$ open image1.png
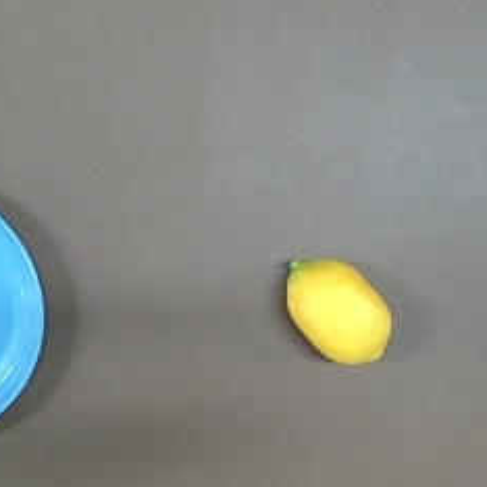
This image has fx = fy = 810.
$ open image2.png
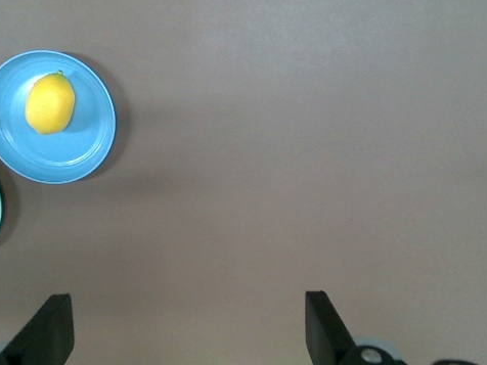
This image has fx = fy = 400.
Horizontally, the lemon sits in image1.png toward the right.
